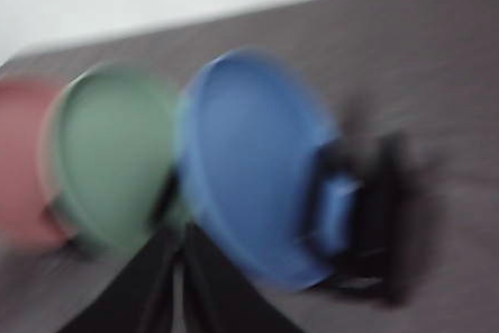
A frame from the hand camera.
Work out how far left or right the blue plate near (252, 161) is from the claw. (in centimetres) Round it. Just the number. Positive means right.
7
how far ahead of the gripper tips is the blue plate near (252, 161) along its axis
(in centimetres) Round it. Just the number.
29
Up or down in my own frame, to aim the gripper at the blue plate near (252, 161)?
down
